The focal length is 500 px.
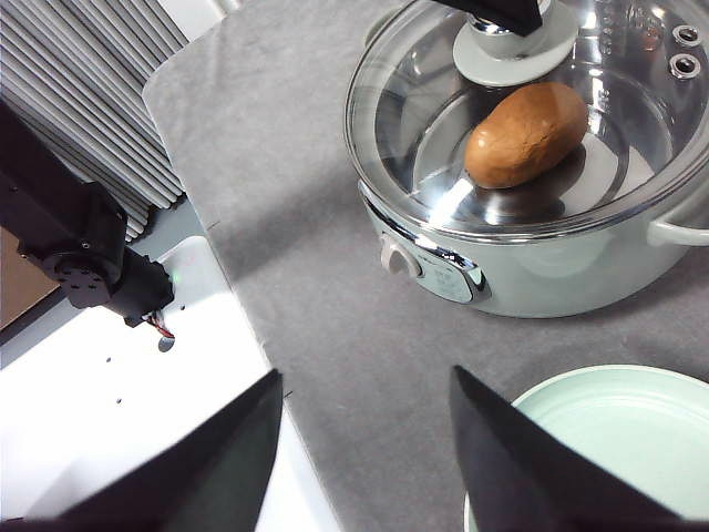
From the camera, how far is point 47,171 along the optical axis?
0.389m

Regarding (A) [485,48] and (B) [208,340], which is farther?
(B) [208,340]

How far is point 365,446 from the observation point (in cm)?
39.0

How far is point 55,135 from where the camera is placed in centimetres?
134.8

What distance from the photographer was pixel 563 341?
1.222 feet

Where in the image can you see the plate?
[598,442]

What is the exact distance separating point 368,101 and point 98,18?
1.165 metres

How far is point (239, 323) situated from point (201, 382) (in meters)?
0.064

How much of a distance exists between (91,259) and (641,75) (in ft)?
1.490

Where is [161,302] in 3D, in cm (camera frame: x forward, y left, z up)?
(51.7, 20.9, -3.8)

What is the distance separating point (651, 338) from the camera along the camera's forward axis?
35.3 centimetres

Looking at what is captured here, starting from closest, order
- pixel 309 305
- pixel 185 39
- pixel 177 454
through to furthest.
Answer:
pixel 177 454 < pixel 309 305 < pixel 185 39

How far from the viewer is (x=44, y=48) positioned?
3.938ft

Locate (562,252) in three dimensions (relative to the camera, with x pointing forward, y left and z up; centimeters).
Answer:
(28.1, -11.1, 0.7)

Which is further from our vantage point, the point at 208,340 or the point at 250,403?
the point at 208,340

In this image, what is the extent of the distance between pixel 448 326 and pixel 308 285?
141 millimetres

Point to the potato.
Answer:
(525, 135)

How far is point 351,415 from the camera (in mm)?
404

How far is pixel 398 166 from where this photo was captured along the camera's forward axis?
0.386 metres
